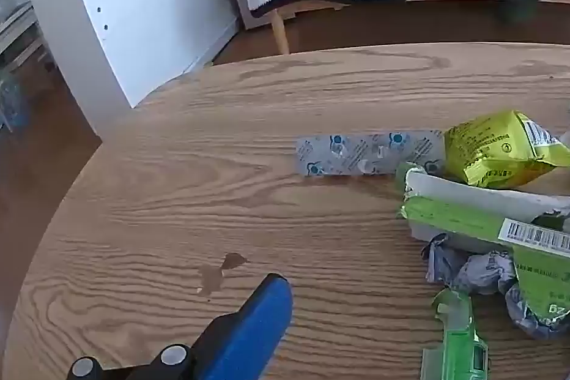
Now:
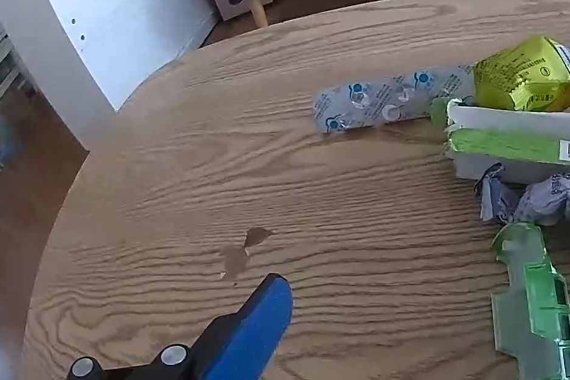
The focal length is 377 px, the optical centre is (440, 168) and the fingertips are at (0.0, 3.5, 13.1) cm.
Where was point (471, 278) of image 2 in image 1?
[408, 330]
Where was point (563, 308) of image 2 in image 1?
[478, 373]
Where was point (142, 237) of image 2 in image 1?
[131, 242]
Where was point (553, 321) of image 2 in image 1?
out of view
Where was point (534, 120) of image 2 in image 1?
[483, 197]
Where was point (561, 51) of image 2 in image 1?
[528, 127]
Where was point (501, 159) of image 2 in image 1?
[445, 231]
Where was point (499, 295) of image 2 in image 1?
[430, 350]
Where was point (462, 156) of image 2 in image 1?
[412, 223]
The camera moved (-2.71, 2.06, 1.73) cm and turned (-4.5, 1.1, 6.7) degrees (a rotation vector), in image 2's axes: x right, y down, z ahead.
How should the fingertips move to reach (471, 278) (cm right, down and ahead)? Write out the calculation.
Same point in image 1: (408, 330)
Lens distortion: significant, but it mostly cancels in the depth
Corrected for the turn = (408, 330) rotated by (4.5, -1.1, -6.7) degrees = (419, 299)
Disparity in x = 419 - 471 = -52 px
Pixels from centre = 419 - 440 = -21 px
Depth = (focal length * move right - pixels from centre * move ahead) / disparity = (377 * (-2.71) - (-21) * 1.73) / (-52) = (-1021.67 - (-36.33)) / (-52) = -985.34 / (-52) = 18.9 cm
Right of the camera ≈ 1.6 cm
Down from the camera ≈ 5.7 cm
Offset = (right, down, depth) - fingertips = (1.6, 5.7, 18.9) - (0.0, 3.5, 13.1) = (1.6, 2.2, 5.8) cm
Between the fingers? no
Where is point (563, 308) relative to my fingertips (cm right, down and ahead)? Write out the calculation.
Same point in image 1: (478, 373)
Lens distortion: significant, but it mostly cancels in the depth
Corrected for the turn = (478, 373) rotated by (4.5, -1.1, -6.7) degrees = (490, 331)
Disparity in x = 490 - 563 = -73 px
Pixels from centre = 490 - 440 = 50 px
Depth = (focal length * move right - pixels from centre * move ahead) / disparity = (377 * (-2.71) - 50 * 1.73) / (-73) = (-1021.67 - 86.5) / (-73) = -1108.17 / (-73) = 15.2 cm
Right of the camera ≈ 5.4 cm
Down from the camera ≈ 6.2 cm
Offset = (right, down, depth) - fingertips = (5.4, 6.2, 15.2) - (0.0, 3.5, 13.1) = (5.4, 2.7, 2.1) cm
Between the fingers? no
